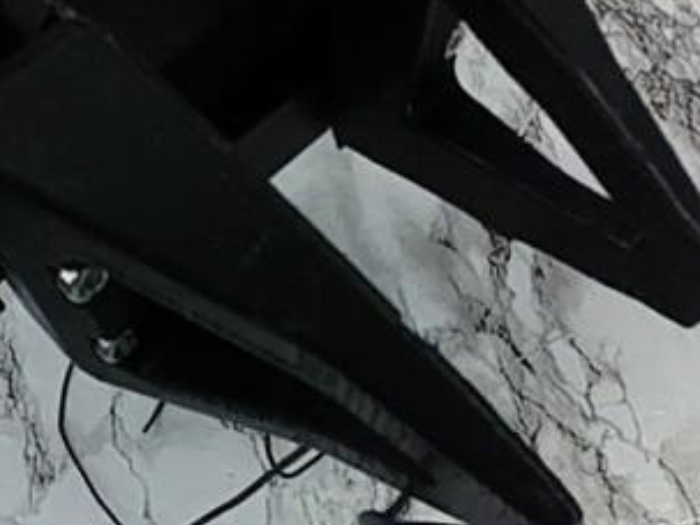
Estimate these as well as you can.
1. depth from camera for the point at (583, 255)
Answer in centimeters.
11.9
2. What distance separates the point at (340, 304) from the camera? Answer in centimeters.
7.8
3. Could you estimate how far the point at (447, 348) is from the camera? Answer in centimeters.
28.3
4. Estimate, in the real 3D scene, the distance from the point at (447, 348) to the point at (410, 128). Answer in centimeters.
16.0
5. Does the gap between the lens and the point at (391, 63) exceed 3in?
yes
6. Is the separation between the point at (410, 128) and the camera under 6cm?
no
